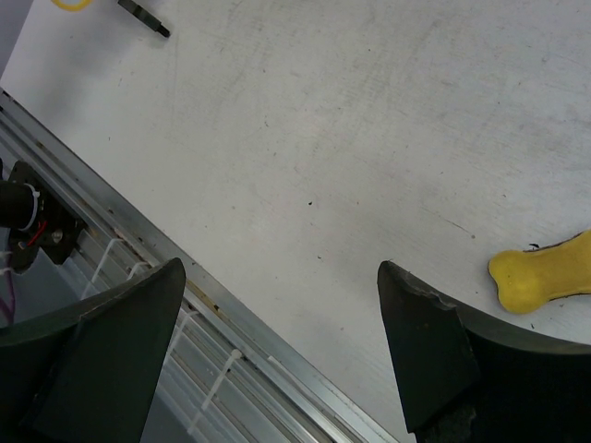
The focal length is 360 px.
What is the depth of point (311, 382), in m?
0.303
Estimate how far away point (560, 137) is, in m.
0.239
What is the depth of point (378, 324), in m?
0.279
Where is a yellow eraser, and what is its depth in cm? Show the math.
Position in the image: (540, 276)
Opposite edges: (539, 249), (551, 299)
Size in the image = √((551 − 539)² + (299 − 249)²) = 51 px
Real size ≈ 3.1 cm
Depth = focal length × real size ÷ size in the image = 360 × 3.1 ÷ 51 = 21.9 cm
